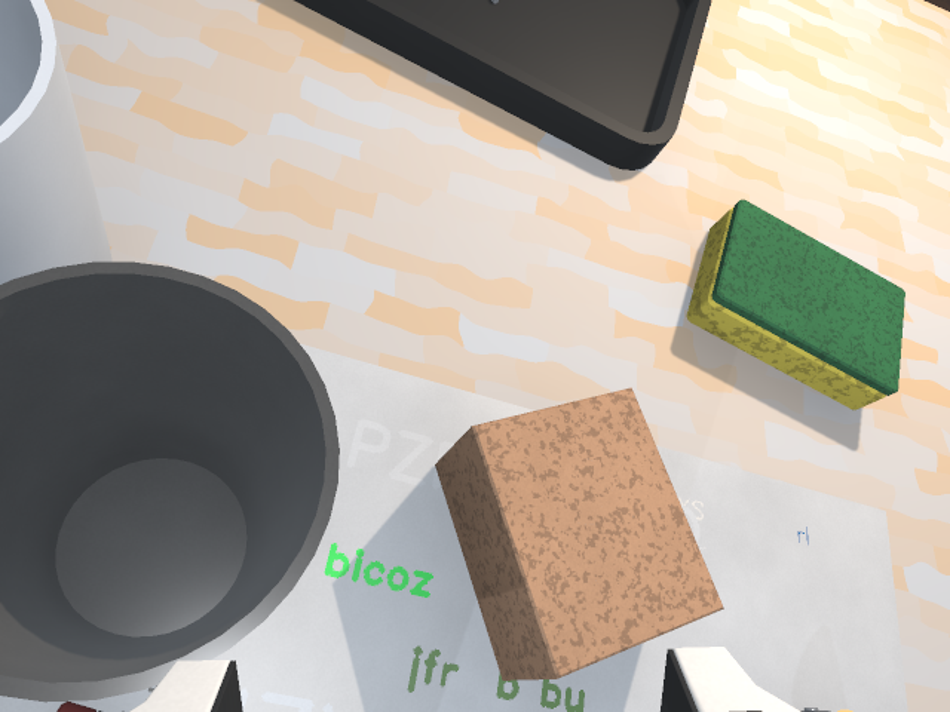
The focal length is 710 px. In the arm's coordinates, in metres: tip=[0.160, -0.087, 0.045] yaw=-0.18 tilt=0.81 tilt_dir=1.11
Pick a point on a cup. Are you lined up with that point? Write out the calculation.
Cup: at (149, 475)
Spot straight below the gripper: (345, 694)
Gap right in the picture ~ -0.069 m
Gap up in the picture ~ 0.067 m
Picture right, in the arm's axes = (cos(yaw), sin(yaw)) = (cos(-0.18), sin(-0.18)) = (0.984, -0.179)
Picture up, in the arm's axes = (-sin(yaw), cos(yaw)) = (0.179, 0.984)
Move = gap right * picture right + gap up * picture up = -0.069 * (0.984, -0.179) + 0.067 * (0.179, 0.984) = (-0.056, 0.078) m
Goal = tip + move = (0.160, -0.087) + (-0.056, 0.078) = (0.104, -0.009) m
Distance to move = sqrt((-0.056)**2 + 0.078**2) = 0.096 m
Lined up (within 0.02 m)? 0.096 >= 0.02, so no
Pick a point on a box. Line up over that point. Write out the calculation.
Box: at (572, 536)
Spot straight below the gripper: (345, 694)
Gap right in the picture ~ 0.062 m
Gap up in the picture ~ 0.044 m
Picture right, in the arm's axes = (cos(yaw), sin(yaw)) = (cos(-0.18), sin(-0.18)) = (0.984, -0.179)
Picture up, in the arm's axes = (-sin(yaw), cos(yaw)) = (0.179, 0.984)
Move = gap right * picture right + gap up * picture up = 0.062 * (0.984, -0.179) + 0.044 * (0.179, 0.984) = (0.069, 0.032) m
Goal = tip + move = (0.160, -0.087) + (0.069, 0.032) = (0.229, -0.055) m
Distance to move = sqrt(0.069**2 + 0.032**2) = 0.076 m
Lined up before the move (within 0.02 m)? 0.076 >= 0.02, so no
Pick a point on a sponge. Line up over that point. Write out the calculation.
Sponge: at (799, 307)
Spot straight below the gripper: (345, 694)
Gap right in the picture ~ 0.196 m
Gap up in the picture ~ 0.156 m
Picture right, in the arm's axes = (cos(yaw), sin(yaw)) = (cos(-0.18), sin(-0.18)) = (0.984, -0.179)
Picture up, in the arm's axes = (-sin(yaw), cos(yaw)) = (0.179, 0.984)
Move = gap right * picture right + gap up * picture up = 0.196 * (0.984, -0.179) + 0.156 * (0.179, 0.984) = (0.221, 0.118) m
Goal = tip + move = (0.160, -0.087) + (0.221, 0.118) = (0.381, 0.031) m
Distance to move = sqrt(0.221**2 + 0.118**2) = 0.251 m
Lined up before the move (within 0.02 m)? 0.251 >= 0.02, so no
